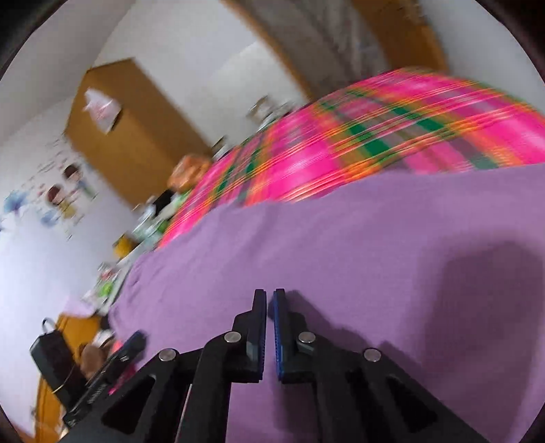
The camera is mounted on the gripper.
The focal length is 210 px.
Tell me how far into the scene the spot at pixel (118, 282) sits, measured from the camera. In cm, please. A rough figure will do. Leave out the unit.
111
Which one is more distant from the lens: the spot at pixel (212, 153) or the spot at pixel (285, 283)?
spot at pixel (212, 153)
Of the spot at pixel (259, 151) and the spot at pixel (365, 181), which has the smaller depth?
spot at pixel (365, 181)
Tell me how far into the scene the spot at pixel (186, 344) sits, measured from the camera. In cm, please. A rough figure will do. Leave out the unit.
15
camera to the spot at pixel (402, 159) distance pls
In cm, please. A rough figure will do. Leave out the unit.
16
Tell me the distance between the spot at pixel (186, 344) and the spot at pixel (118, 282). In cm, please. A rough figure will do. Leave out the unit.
140
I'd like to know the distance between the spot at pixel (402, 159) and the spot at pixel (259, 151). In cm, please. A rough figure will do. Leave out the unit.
34
